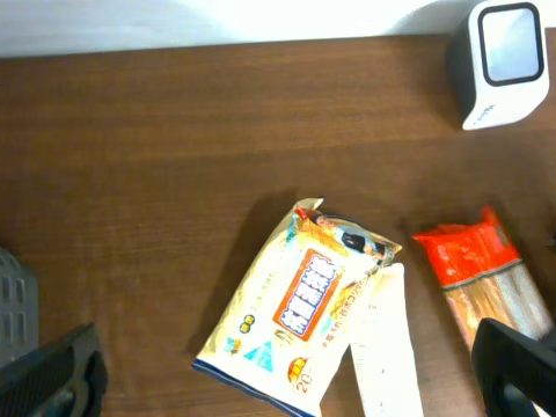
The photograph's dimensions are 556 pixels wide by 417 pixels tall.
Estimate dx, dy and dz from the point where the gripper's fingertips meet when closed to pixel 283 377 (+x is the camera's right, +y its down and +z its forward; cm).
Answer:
(0.3, 13.0, 26.8)

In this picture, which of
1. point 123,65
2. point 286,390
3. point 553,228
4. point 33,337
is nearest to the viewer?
point 286,390

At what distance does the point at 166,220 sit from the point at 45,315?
0.521ft

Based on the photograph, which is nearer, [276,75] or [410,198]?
[410,198]

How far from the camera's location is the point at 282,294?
0.38 m

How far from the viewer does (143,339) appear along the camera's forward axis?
1.310 feet

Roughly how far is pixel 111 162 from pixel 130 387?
24.8 cm

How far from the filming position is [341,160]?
447mm

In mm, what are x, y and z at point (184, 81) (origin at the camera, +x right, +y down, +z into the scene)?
(-115, -157, 471)

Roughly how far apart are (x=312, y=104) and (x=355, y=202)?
13.3 centimetres

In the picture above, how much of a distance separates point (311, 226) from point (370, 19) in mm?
277

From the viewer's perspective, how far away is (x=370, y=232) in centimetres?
38.7

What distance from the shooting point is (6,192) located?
0.44m

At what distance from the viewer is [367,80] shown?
471mm

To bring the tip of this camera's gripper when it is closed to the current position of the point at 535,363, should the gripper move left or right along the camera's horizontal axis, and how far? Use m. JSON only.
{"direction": "right", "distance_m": 0.048}

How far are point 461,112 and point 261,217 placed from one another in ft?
0.90

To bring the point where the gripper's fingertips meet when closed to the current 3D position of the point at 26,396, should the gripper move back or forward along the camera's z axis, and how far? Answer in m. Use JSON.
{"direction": "back", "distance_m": 0.025}

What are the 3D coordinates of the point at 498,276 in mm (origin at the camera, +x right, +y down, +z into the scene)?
(227, 70, 376)

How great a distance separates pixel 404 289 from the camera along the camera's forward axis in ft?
1.35

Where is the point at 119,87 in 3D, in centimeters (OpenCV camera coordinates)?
(-19.4, -14.9, 46.9)

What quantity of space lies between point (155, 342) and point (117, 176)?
19.2 centimetres

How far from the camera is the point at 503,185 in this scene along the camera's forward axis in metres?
0.44

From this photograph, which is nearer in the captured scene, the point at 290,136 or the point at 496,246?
the point at 496,246

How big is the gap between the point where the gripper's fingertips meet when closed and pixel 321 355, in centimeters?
29.3

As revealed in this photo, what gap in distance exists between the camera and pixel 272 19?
45.1 centimetres

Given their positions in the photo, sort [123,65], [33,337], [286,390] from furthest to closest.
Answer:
[123,65] → [33,337] → [286,390]
